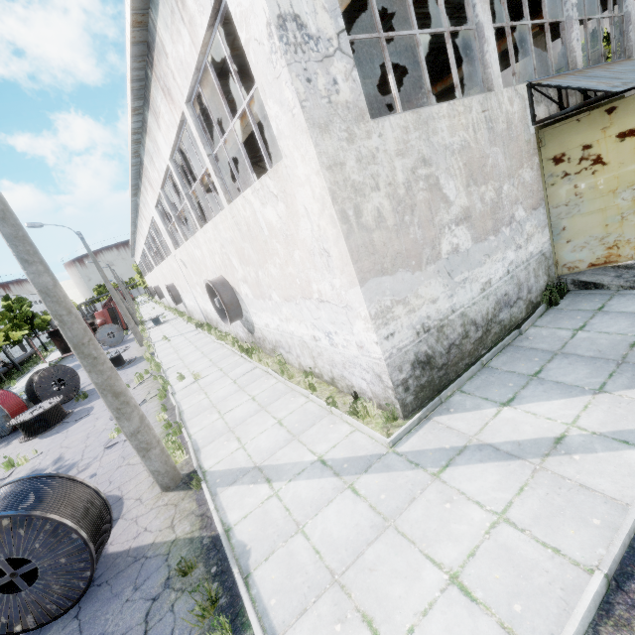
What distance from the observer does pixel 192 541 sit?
17.8 ft

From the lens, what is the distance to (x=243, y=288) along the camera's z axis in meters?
11.3

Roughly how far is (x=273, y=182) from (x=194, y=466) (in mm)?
6404

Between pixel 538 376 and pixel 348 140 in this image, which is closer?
pixel 348 140

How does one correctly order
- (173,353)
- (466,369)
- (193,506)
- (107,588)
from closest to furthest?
1. (107,588)
2. (193,506)
3. (466,369)
4. (173,353)

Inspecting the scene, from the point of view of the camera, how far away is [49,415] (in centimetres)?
1374

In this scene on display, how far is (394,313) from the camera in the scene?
598cm

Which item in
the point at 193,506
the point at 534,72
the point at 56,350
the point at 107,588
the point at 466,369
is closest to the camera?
the point at 107,588

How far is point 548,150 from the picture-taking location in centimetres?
796

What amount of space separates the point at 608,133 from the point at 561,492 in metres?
8.27

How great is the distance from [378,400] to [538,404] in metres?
2.86

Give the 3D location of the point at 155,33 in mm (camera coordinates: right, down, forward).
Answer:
(-3932, -6890, 7695)

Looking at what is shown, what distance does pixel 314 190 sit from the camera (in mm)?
5359

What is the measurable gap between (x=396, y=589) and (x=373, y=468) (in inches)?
73.4

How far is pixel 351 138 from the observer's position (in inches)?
205

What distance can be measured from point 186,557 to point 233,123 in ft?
27.2

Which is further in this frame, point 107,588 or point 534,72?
point 534,72

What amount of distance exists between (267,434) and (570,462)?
226 inches

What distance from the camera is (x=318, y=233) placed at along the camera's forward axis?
5.82 metres

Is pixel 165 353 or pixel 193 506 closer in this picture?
pixel 193 506

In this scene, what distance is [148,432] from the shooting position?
21.9ft

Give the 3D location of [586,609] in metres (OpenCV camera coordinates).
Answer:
(2.48, 2.69, 2.93)

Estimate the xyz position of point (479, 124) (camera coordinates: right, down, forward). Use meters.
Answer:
(3.47, -4.13, 6.80)
